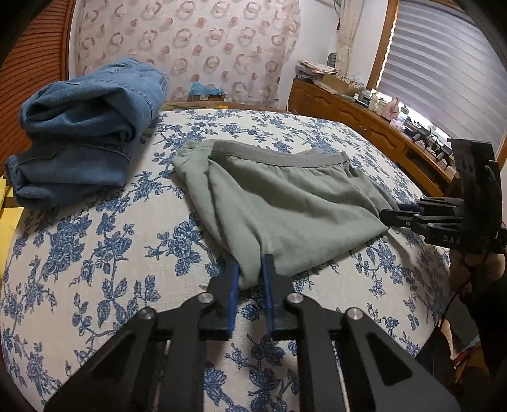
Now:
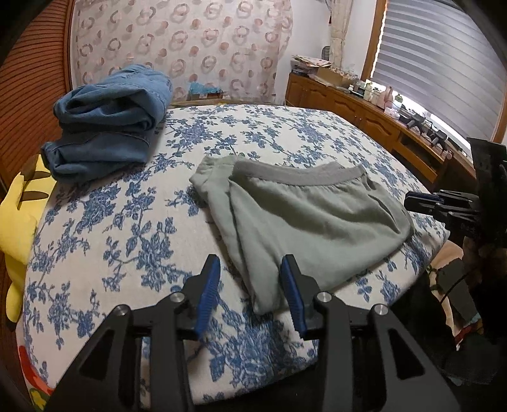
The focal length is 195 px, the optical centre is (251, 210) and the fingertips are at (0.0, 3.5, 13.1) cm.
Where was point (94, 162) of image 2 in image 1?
[61, 184]
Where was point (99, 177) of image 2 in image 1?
[67, 203]
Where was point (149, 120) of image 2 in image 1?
[129, 129]
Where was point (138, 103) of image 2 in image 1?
[115, 107]
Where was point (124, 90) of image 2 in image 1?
[96, 89]
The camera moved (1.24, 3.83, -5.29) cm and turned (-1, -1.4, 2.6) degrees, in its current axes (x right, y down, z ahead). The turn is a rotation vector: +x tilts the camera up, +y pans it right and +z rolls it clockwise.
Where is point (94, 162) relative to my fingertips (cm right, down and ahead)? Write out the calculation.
In image 1: (61, 184)
Lens distortion: too large to triangulate
Depth ≈ 16.5 cm
Right of the camera ≈ -18.2 cm
Down from the camera ≈ -5.5 cm
Offset = (right, down, depth) − fingertips = (-18.2, -5.5, 16.5) − (0.0, 3.5, 13.1) = (-18.2, -9.0, 3.4) cm
If I closed now, would that point be between the fingertips? no
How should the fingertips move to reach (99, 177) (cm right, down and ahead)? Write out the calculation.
In image 1: (67, 203)
Lens distortion: too large to triangulate
Depth ≈ 18.0 cm
Right of the camera ≈ -18.4 cm
Down from the camera ≈ -4.0 cm
Offset = (right, down, depth) − fingertips = (-18.4, -4.0, 18.0) − (0.0, 3.5, 13.1) = (-18.4, -7.5, 4.9) cm
If I closed now, would that point be between the fingertips? no
